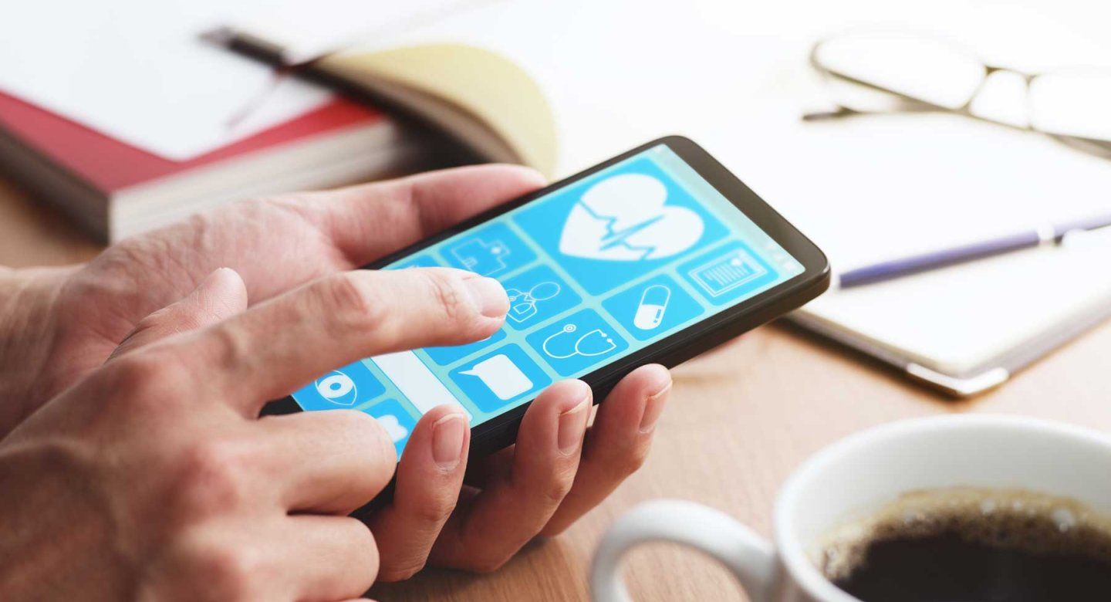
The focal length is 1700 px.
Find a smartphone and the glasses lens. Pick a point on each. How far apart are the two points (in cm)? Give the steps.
Smartphone: pixel (590, 292), depth ≈ 37.0 cm
Glasses lens: pixel (904, 67), depth ≈ 50.5 cm
Offset in the image plane ≈ 11.8 cm
Depth offset = 50.5 - 37.0 = 13.5 cm
Distance = √(offset in the image plane² + depth offset²) = √(11.8² + 13.5²) = 17.9 cm
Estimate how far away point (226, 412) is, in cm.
29.9
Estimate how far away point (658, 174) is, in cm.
39.5
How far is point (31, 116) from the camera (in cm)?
47.4
